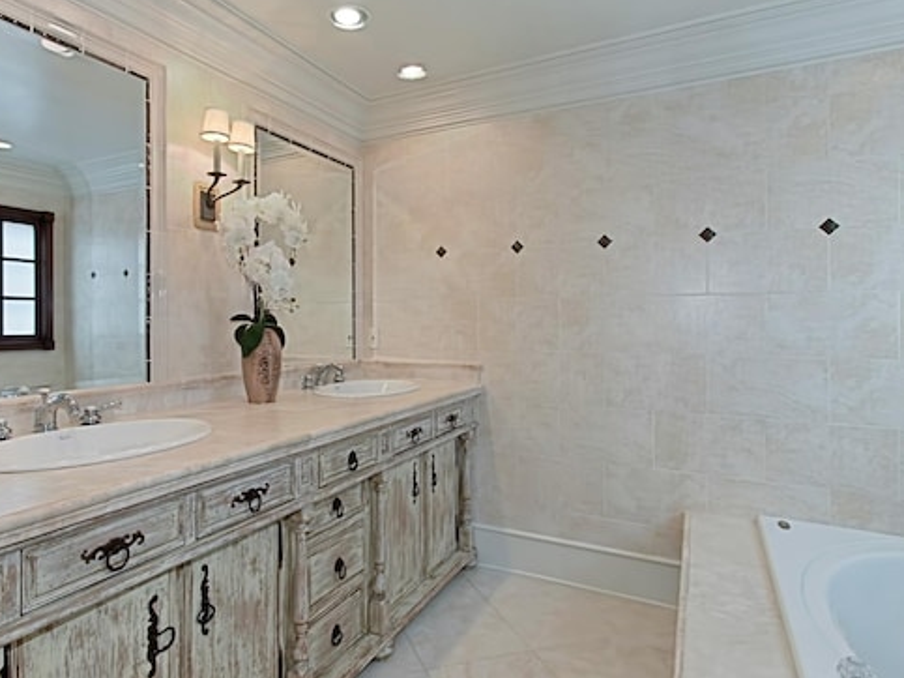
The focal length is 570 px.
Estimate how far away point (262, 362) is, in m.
2.146
